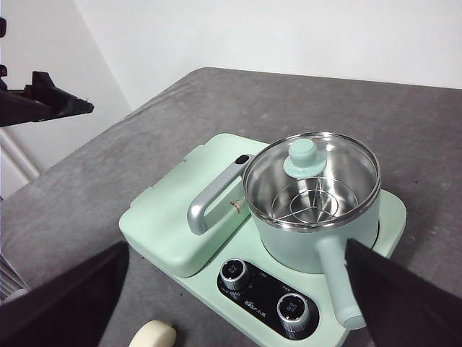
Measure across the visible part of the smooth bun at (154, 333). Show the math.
True size: about 5.0 cm
Edges: (136, 333), (176, 333)
Apparent size = 176 - 136 = 40 px
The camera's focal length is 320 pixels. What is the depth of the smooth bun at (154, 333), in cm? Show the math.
Distance = focal length * true size / apparent size = 320 * 5.0 / 40 = 40.0 cm
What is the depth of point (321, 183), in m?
0.399
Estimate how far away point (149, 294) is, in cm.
48.4
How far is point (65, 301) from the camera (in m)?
0.084
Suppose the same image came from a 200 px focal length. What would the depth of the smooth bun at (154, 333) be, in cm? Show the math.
Distance = focal length * true size / apparent size = 200 * 5.0 / 40 = 25.0 cm
